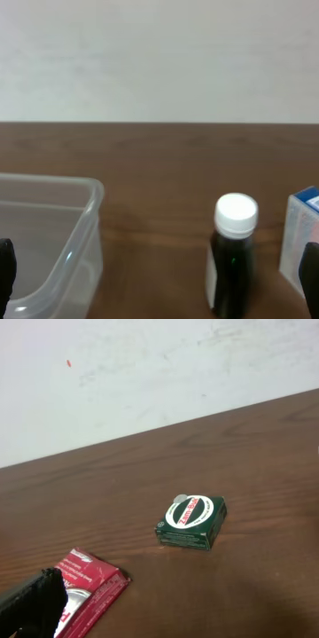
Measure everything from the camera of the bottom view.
**Measure the sideways offset of the red packet at (86,590) from the jaws. Use mm. No need to be exact.**
left: 98mm

**you're the gripper. is the green box at (191,522) less than 100mm from your fingertips?**
no

**Where is the red packet at (86,590) vertically relative to where my hand is pointing, in the wrist camera image? Use mm. No need to be exact.**
down: 134mm

**How far from the camera would you say the red packet at (86,590) is? Use mm. No need to be exact.**
about 261mm

